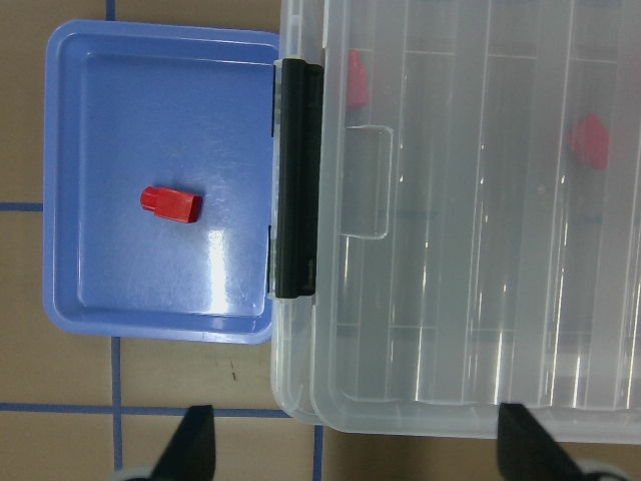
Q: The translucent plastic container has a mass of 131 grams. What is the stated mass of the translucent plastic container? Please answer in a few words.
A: 131 grams
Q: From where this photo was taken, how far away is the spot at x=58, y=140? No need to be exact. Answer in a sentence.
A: Measured from the camera, the spot at x=58, y=140 is 20 inches away.
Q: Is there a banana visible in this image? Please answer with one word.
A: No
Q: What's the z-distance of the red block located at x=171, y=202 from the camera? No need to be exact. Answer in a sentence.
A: In this image, the depth of the red block located at x=171, y=202 is roughly 19 inches.
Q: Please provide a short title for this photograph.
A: Tray and Clear Container on Tiles
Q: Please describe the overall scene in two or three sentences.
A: A blue tray holding a small red object sits on a tan surface marked with blue lines. Beside it is a translucent plastic container with a black latch, through which two more red shapes are visible. Dark, blurred gripper parts appear along the bottom edge of the view.
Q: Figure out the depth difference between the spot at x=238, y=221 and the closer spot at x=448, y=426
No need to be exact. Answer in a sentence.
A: How much farther the spot at x=238, y=221 is than the spot at x=448, y=426 from the camera: 7 inches.
